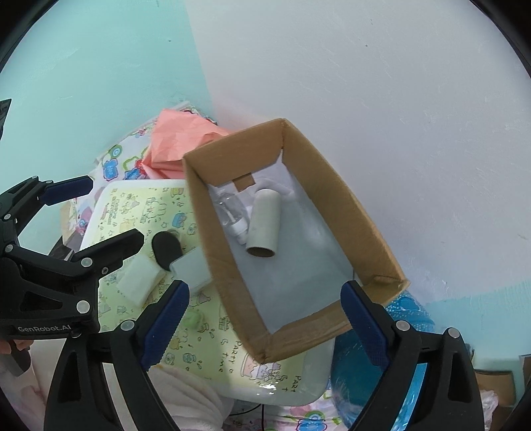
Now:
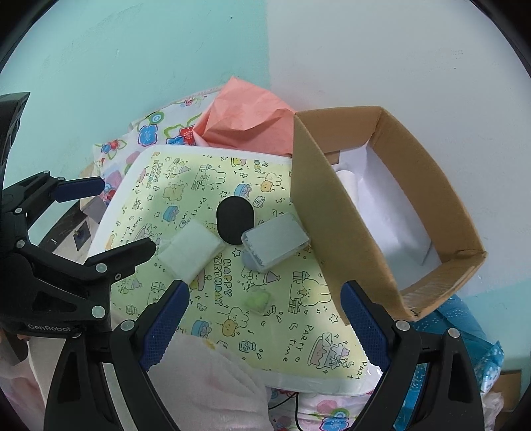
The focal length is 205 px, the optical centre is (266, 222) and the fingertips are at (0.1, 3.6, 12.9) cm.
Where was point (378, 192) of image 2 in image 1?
[304, 207]
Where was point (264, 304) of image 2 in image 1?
[197, 322]
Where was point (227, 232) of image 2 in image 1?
[164, 261]
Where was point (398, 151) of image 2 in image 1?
[304, 165]
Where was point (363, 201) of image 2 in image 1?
[290, 217]
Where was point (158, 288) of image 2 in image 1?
[122, 310]
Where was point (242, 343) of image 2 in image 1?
[185, 355]
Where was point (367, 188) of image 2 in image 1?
[297, 202]
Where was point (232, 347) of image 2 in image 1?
[178, 359]
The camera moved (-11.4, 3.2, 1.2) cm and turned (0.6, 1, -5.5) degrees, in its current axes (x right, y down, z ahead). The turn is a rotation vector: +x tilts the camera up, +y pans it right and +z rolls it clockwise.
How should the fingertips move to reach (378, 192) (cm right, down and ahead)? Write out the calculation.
Same point in image 1: (304, 207)
Lens distortion: too large to triangulate
Depth by eye ≈ 26.3 cm
Right of the camera ≈ 16.2 cm
Down from the camera ≈ -4.4 cm
Offset = (right, down, depth) - fingertips = (16.2, -4.4, 26.3) - (0.1, 3.6, 12.9) = (16.1, -8.0, 13.4) cm
Would closing now pinch that exact spot? no
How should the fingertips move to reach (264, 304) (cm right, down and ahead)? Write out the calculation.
Same point in image 1: (197, 322)
Lens distortion: too large to triangulate
Depth by eye ≈ 24.2 cm
Right of the camera ≈ -0.2 cm
Down from the camera ≈ 10.2 cm
Offset = (right, down, depth) - fingertips = (-0.2, 10.2, 24.2) - (0.1, 3.6, 12.9) = (-0.3, 6.6, 11.3) cm
Would closing now pinch that exact spot? no
